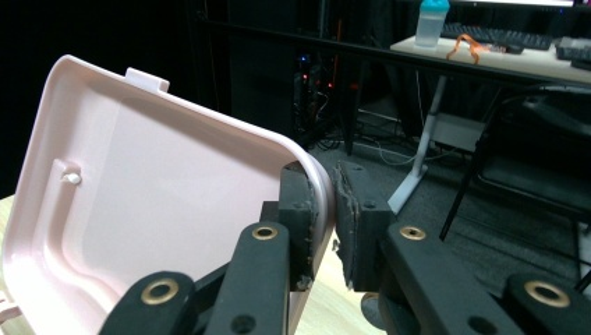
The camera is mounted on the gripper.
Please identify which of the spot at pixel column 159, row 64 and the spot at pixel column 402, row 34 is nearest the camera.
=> The spot at pixel column 159, row 64
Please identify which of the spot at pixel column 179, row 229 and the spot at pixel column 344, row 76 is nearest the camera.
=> The spot at pixel column 179, row 229
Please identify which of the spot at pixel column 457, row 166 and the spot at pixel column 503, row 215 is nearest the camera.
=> The spot at pixel column 503, row 215
